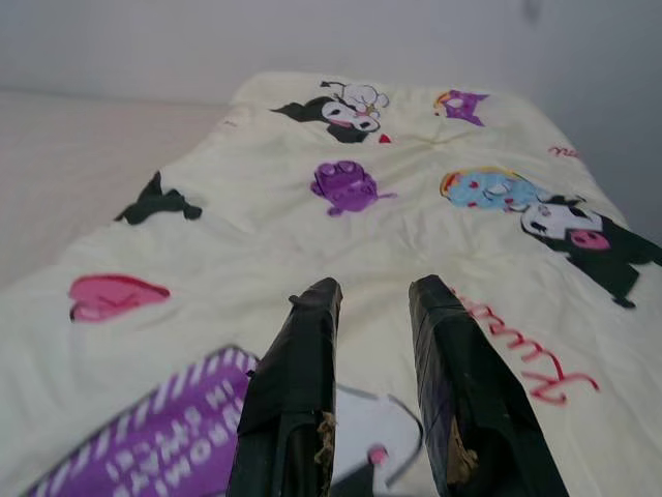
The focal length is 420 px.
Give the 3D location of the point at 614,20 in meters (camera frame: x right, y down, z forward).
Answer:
(0.532, -0.414, 0.783)

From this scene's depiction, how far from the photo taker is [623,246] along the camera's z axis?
1.473ft

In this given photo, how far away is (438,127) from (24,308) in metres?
0.643

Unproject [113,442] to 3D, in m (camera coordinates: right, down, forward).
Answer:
(-0.116, 0.107, 0.227)

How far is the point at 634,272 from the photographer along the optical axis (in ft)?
1.341

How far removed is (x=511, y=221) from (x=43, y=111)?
94.4 centimetres

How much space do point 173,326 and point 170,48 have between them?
31.78 inches

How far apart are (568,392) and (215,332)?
24.2 centimetres

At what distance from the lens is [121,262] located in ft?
1.189

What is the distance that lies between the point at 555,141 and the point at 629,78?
26.7cm

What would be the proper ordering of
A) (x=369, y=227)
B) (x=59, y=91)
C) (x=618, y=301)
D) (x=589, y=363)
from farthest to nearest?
(x=59, y=91), (x=369, y=227), (x=618, y=301), (x=589, y=363)

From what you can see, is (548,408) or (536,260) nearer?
(548,408)

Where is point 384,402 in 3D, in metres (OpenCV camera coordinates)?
(0.034, 0.098, 0.259)

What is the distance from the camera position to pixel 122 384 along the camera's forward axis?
25.1 cm

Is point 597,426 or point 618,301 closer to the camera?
point 597,426

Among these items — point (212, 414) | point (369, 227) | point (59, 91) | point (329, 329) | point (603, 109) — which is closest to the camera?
point (329, 329)

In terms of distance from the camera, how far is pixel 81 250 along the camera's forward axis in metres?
0.379

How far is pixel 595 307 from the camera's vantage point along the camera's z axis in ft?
1.180

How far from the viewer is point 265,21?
2.787ft

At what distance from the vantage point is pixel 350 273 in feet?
1.261

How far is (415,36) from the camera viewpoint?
825mm

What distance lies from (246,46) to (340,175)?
50.1 centimetres

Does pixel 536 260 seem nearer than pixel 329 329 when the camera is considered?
No
